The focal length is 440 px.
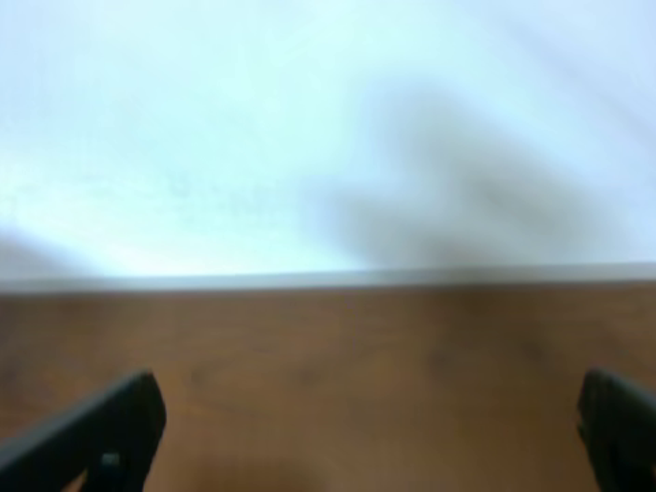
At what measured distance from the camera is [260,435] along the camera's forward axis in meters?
0.419

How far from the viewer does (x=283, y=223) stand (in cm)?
43.3

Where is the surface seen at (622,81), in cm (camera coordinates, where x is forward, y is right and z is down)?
(28.9, 20.4, -11.4)

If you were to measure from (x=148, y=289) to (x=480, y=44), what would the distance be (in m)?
0.432

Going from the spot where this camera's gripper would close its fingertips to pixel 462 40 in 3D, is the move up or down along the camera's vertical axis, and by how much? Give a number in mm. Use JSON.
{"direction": "up", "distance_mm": 169}

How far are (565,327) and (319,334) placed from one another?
252 millimetres

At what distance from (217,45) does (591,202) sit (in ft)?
1.083

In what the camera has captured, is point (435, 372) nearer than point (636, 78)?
No

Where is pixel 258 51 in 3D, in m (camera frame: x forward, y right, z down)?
(0.300, -0.046, -0.131)

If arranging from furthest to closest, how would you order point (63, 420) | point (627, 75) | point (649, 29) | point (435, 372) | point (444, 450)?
point (435, 372) → point (444, 450) → point (627, 75) → point (649, 29) → point (63, 420)

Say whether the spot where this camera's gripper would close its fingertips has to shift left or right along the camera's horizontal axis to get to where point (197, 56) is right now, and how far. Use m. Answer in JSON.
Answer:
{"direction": "left", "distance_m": 0.096}

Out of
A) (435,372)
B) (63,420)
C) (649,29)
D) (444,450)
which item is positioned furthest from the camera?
(435,372)

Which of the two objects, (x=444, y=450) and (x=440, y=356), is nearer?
(x=444, y=450)

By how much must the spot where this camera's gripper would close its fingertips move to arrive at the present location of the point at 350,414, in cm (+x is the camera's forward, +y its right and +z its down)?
(32.2, 1.5, 12.4)

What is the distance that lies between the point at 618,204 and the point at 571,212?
0.039 metres

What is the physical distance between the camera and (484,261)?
44.9 cm

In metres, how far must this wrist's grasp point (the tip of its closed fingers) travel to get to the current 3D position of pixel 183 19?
0.282

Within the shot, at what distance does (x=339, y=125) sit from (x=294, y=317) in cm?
22.6

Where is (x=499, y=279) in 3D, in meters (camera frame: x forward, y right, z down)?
(0.466, 0.186, 0.036)

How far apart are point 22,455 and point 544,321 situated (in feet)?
1.512

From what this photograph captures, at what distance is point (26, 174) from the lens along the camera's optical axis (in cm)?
41.3

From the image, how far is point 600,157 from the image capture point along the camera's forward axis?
0.342 m

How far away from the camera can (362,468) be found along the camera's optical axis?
0.389m

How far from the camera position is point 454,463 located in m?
0.378

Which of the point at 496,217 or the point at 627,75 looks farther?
the point at 496,217

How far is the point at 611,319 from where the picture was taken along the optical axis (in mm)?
429

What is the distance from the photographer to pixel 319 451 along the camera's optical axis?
0.402 metres
